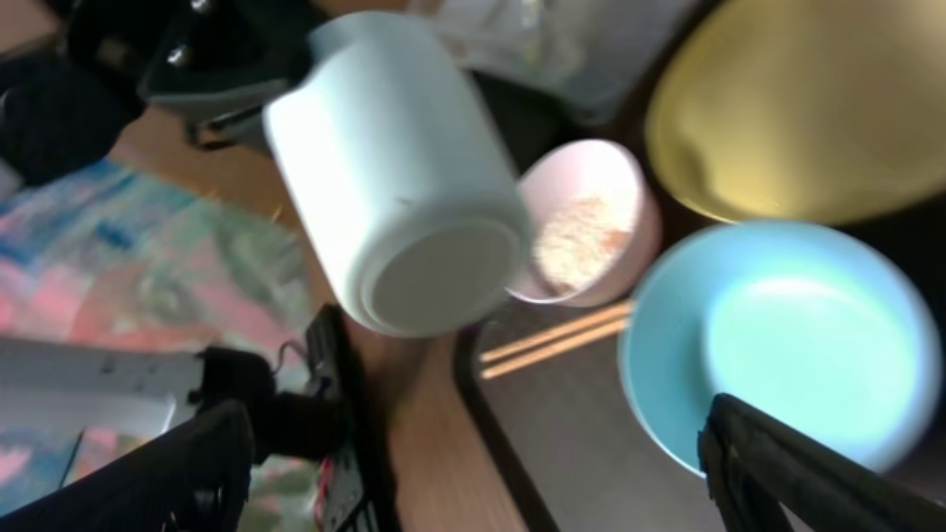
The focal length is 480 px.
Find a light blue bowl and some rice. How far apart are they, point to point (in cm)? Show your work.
Light blue bowl: pixel (779, 319), depth ~ 24.4 cm
Rice: pixel (586, 231), depth ~ 34.9 cm
Difference in the image plane ~ 9.1 cm
Depth difference = 34.9 - 24.4 = 10.5 cm
Distance = sqrt(difference in the image plane**2 + depth difference**2) = sqrt(9.1**2 + 10.5**2) = 13.9 cm
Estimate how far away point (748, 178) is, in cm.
28.2
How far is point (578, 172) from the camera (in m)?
0.349
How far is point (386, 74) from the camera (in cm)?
13.8
